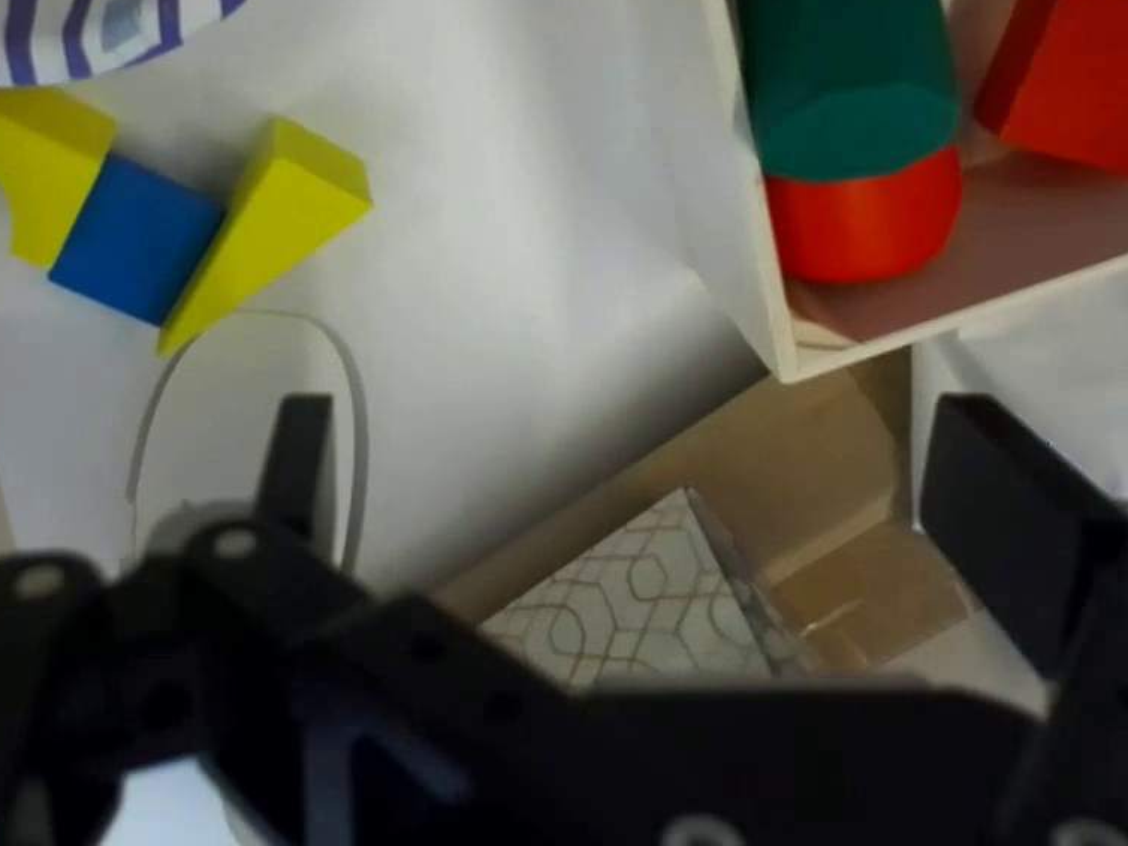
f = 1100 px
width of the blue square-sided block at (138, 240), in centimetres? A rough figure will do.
Roughly 3 cm.
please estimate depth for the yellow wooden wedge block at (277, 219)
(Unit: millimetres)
Roughly 249 mm.
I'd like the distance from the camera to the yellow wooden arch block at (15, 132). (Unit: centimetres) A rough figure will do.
Roughly 23 cm.
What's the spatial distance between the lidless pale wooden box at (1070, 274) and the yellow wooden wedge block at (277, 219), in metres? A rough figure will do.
Roughly 0.18 m.
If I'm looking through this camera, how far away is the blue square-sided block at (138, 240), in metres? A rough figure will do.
Roughly 0.26 m.
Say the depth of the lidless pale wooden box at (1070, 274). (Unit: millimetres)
Roughly 248 mm.
